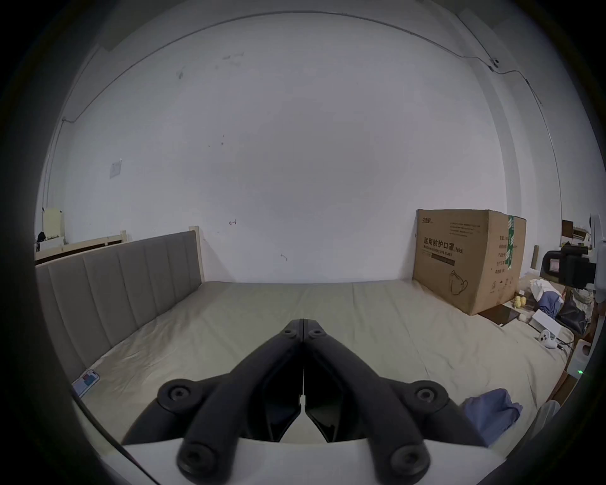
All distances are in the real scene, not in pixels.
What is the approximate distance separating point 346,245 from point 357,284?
0.847 feet

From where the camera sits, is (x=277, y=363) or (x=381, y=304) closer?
(x=277, y=363)

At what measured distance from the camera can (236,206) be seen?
1074 mm

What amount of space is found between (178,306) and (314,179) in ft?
3.48

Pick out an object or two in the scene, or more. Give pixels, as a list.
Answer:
- small flat card [86, 383]
- shirt [492, 414]

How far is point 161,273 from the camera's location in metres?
0.68

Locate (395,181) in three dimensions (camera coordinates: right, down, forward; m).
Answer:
(0.619, -0.413, 1.056)

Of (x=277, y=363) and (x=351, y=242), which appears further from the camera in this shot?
(x=351, y=242)

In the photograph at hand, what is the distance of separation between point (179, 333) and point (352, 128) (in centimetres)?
144.8

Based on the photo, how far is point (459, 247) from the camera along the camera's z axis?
0.69 m

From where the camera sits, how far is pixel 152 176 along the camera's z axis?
39.95 inches

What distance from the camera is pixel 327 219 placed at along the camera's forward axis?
3.588ft

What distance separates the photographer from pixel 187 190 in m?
1.05

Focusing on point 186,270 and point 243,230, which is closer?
point 186,270

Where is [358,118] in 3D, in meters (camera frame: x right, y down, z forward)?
(0.374, -0.842, 0.986)

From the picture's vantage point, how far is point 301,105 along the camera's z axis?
0.97m

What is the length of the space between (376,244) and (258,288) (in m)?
0.81

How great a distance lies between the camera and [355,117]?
98.4cm
